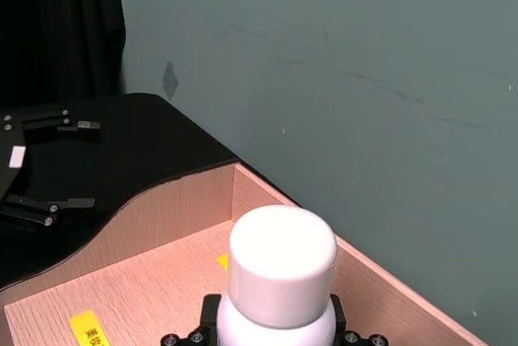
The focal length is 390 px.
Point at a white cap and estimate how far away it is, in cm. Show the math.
Location: (283, 246)
Endpoints: (280, 327), (284, 205)
Size in the image = sqrt((284 - 280)^2 + (327 - 205)^2) = 122 px
True size ≈ 3.9 cm
Distance = focal length * true size / size in the image = 390 * 3.9 / 122 = 12.5 cm
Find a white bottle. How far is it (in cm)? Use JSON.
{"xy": [277, 312], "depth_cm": 11.5}
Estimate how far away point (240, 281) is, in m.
0.117
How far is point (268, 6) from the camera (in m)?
0.468
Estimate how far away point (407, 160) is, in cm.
36.7
